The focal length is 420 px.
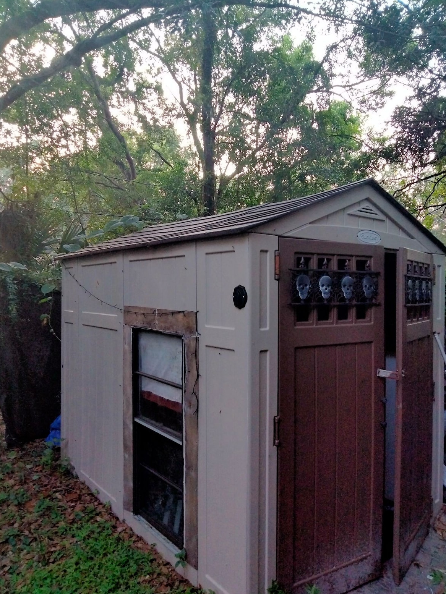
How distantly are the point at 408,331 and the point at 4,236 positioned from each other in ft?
21.1

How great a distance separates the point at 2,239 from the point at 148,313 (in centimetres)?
468

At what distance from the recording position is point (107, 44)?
11234 mm

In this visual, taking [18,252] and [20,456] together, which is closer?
[20,456]

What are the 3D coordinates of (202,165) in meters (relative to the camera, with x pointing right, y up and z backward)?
(-0.62, 3.98, -12.69)

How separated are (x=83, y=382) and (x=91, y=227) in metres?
6.72

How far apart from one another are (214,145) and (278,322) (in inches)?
431

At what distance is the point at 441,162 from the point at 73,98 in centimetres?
904

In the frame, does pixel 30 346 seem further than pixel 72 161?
No

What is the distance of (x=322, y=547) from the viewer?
2930mm

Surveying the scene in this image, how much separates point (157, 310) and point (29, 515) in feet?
8.70

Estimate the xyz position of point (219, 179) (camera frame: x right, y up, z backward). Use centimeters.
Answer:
(-12, 355, -1260)

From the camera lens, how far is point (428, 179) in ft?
36.0

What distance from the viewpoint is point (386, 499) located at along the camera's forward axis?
14.0 feet

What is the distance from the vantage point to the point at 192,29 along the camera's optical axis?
10776mm

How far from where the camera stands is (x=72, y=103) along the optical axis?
10.5 m

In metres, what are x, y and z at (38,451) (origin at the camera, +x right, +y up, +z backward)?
(-2.55, -2.13, -5.79)

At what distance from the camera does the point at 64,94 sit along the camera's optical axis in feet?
33.8

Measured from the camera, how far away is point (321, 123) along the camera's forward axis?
1222 cm

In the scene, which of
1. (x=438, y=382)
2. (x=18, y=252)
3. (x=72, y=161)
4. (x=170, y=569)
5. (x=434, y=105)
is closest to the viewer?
(x=170, y=569)

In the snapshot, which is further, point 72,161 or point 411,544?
point 72,161

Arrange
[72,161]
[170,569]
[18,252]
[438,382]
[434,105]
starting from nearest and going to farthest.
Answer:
[170,569], [438,382], [18,252], [434,105], [72,161]

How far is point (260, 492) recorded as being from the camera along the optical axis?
262 centimetres
